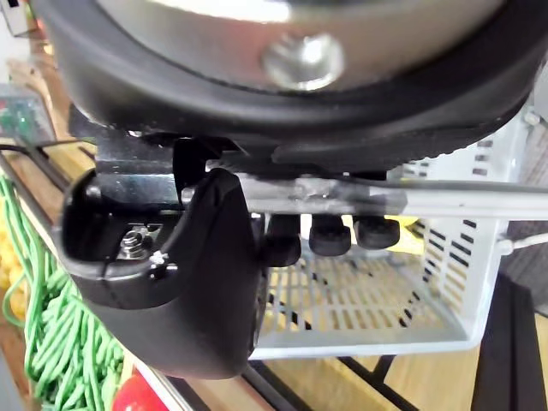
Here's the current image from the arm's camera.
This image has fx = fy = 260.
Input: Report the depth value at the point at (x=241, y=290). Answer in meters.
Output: 0.072
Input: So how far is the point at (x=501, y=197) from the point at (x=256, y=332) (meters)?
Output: 0.113
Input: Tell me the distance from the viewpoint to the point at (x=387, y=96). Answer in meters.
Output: 0.046
